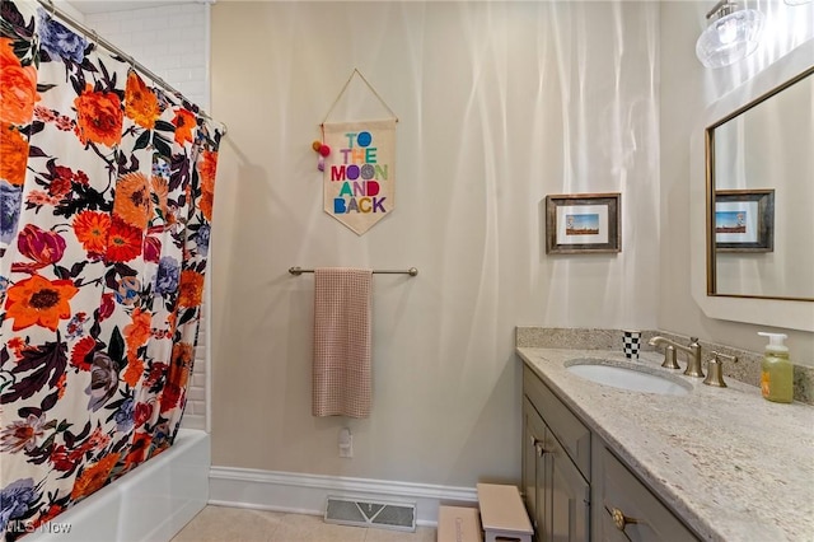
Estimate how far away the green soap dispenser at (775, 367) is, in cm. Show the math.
Edges: (775, 332), (778, 402)
True size ≈ 19.4 cm
Size in pixels = √((778 - 775)² + (402 - 332)²) = 70 px
Focal length ≈ 340 px
Distance = focal length · true size / size in pixels = 340 · 19.4 / 70 = 94.2 cm
